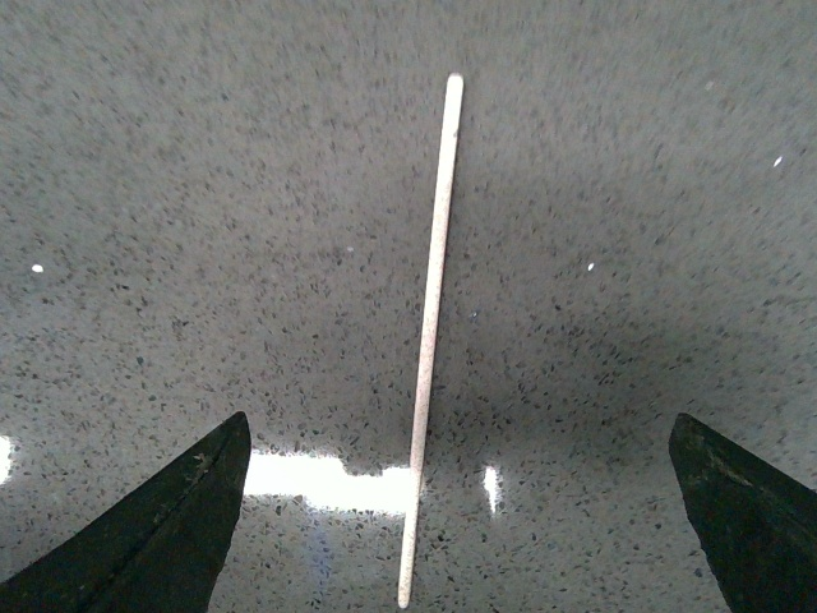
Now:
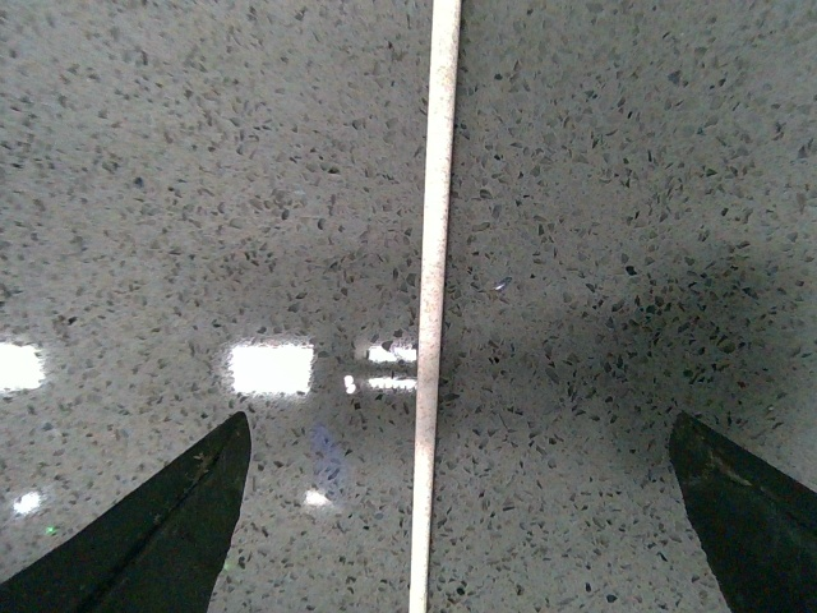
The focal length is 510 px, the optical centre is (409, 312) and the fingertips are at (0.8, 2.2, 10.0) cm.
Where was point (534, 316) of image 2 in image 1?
[496, 334]
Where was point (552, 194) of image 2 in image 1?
[508, 258]
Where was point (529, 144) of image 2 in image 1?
[494, 228]
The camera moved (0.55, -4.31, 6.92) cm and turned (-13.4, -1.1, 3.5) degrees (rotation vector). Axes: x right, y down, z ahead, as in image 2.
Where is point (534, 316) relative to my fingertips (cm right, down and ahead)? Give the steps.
Match in image 1: (496, 334)
Lens distortion: small
Without the rotation = (496, 334) rotated by (13.4, 1.1, -3.5) degrees = (505, 208)
Shift in y = 208 − 316 = -108 px
Pixels from centre = 208 − 312 = -104 px
Depth = (focal length × move down − pixels from centre × move ahead) / shift = (510 × (-4.31) − (-104) × 6.92) / (-108) = (-2198.1 − (-719.68)) / (-108) = -1478.42 / (-108) = 13.7 cm
Right of the camera = (x − centre x) × depth / focal length = (534 − 409) × 13.7 / 510 = 3.4 cm
Down from the camera = (y − centre y) × depth / focal length = (316 − 312) × 13.7 / 510 = 0.1 cm
From the fingertips = (right, down, depth) − fingertips = (3.4, 0.1, 13.7) − (0.8, 2.2, 10.0) = (2.6, -2.1, 3.7) cm
Between the fingers? no
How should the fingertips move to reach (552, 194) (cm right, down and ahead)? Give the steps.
Match in image 1: (508, 258)
Lens distortion: small
Without the rotation = (508, 258) rotated by (13.4, 1.1, -3.5) degrees = (517, 125)
Shift in y = 125 − 194 = -69 px
Pixels from centre = 125 − 312 = -187 px
Depth = (focal length × move down − pixels from centre × move ahead) / shift = (510 × (-4.31) − (-187) × 6.92) / (-69) = (-2198.1 − (-1294.04)) / (-69) = -904.06 / (-69) = 13.1 cm
Right of the camera = (x − centre x) × depth / focal length = (552 − 409) × 13.1 / 510 = 3.7 cm
Down from the camera = (y − centre y) × depth / focal length = (194 − 312) × 13.1 / 510 = -3.0 cm
From the fingertips = (right, down, depth) − fingertips = (3.7, -3.0, 13.1) − (0.8, 2.2, 10.0) = (2.9, -5.2, 3.1) cm
Between the fingers? no
